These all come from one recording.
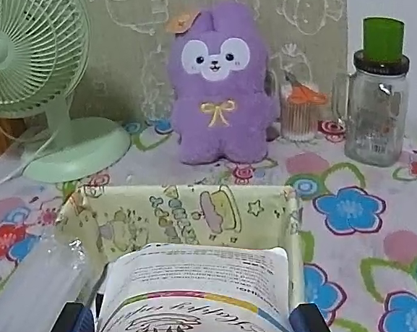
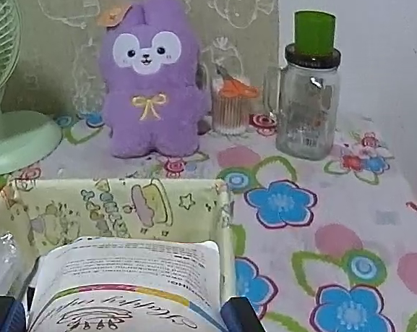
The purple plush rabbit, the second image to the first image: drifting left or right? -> right
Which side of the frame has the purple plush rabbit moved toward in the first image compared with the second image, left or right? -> right
